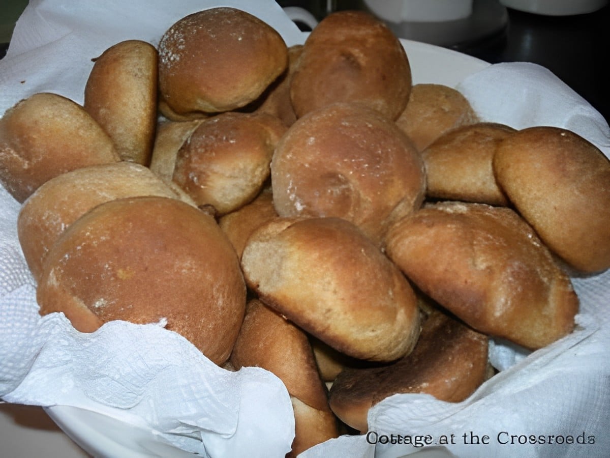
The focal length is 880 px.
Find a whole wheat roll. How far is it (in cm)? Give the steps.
Position in the image: (148, 273)
Endpoints: (49, 253), (245, 291)
Size in the image = √((245 - 49)² + (291 - 253)²) = 200 px
Physical size ≈ 7.0 cm
Distance = focal length · physical size / size in the image = 880 · 7.0 / 200 = 30.8 cm
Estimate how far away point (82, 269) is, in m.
0.303
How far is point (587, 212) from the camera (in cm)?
32.9
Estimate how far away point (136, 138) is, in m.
0.384
